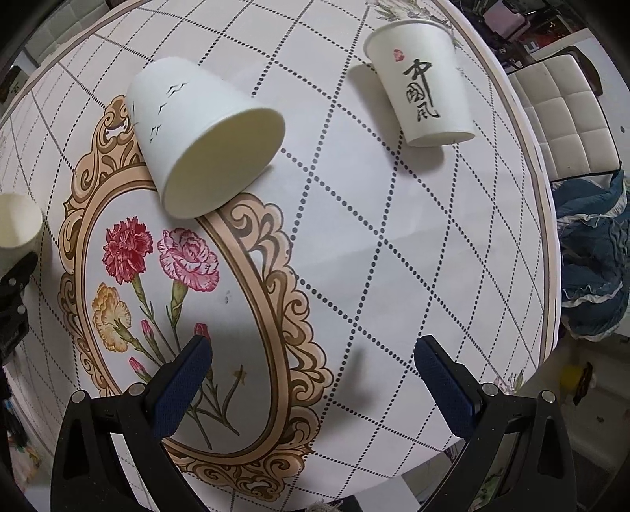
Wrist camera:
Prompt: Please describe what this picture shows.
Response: The picture shows a robot gripper above a table with a white patterned cover featuring carnations in an ornate frame, with paper cups on it and a pale chair nearby.

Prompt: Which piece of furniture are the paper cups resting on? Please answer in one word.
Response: Table

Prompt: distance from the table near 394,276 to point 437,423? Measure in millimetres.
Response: approx 178mm

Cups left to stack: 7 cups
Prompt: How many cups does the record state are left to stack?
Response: 7 cups

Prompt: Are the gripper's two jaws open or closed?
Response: The gripper's two jaws are open.

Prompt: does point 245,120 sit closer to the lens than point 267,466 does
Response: yes

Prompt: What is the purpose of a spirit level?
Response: A spirit level is used to check whether a surface is horizontal or vertical.

